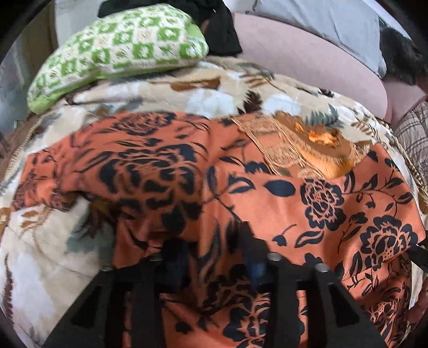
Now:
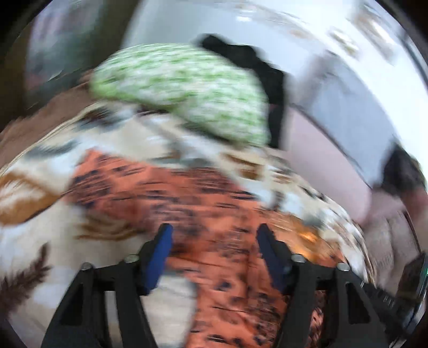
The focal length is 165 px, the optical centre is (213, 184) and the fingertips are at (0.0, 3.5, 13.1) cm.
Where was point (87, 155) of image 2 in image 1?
[25, 165]
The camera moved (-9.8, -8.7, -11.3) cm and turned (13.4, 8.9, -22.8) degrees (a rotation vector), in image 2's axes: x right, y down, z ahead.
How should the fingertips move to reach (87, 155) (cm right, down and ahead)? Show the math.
Same point in image 1: (25, 165)
Lens distortion: too large to triangulate
Depth by eye ~ 22.2 cm
Right of the camera ~ -21.9 cm
Down from the camera ~ -5.1 cm
From the fingertips = (right, down, depth) - fingertips = (-21.9, -5.1, 22.2) - (0.0, 3.5, 13.1) = (-21.9, -8.6, 9.1) cm
Would closing now pinch that exact spot? no
